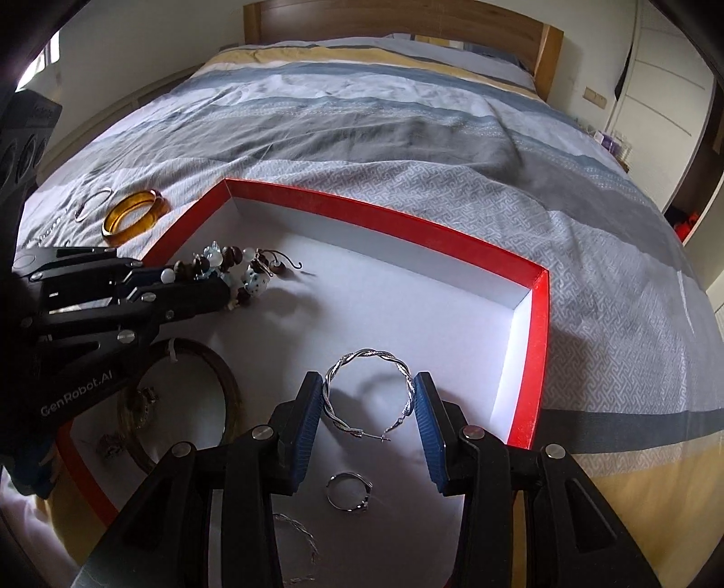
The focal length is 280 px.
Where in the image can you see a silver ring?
[349,491]

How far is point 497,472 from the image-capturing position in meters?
0.057

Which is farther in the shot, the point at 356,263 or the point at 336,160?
the point at 336,160

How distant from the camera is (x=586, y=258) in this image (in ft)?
0.556

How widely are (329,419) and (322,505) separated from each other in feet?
0.128

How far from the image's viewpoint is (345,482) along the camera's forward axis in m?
0.099

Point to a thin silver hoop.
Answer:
(92,203)

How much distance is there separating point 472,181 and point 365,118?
0.637ft

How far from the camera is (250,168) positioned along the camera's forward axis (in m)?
0.221

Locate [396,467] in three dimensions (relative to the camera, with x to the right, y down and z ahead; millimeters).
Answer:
(12, 67, 103)

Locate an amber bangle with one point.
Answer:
(133,216)

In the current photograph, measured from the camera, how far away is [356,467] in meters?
0.103

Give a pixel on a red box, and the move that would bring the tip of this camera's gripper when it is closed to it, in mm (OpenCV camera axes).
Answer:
[384, 216], offset (7, -82, 5)

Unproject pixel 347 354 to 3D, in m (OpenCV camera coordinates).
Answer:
(-0.010, 0.021, 0.129)

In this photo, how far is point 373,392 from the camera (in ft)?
0.394

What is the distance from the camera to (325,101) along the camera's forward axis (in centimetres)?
35.9

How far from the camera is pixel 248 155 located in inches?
9.24

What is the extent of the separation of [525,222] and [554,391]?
12.9 centimetres

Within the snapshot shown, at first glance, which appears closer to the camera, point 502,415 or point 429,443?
point 429,443

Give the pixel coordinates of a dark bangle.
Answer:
[226,389]

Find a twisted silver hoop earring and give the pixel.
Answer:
(369,389)

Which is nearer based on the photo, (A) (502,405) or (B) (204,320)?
(A) (502,405)
